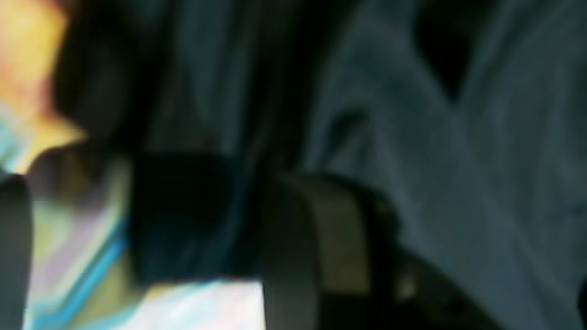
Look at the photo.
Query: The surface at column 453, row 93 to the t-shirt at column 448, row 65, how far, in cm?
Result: 0.9 centimeters
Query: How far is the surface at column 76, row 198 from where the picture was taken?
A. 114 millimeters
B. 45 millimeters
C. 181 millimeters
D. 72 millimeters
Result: A.
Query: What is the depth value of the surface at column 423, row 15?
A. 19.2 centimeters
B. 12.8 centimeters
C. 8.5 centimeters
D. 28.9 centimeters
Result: A.
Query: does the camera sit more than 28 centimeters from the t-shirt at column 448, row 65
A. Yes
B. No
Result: B.
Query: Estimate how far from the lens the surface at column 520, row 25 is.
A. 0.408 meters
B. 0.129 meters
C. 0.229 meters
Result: C.
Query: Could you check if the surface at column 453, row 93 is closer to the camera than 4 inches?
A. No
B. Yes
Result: A.
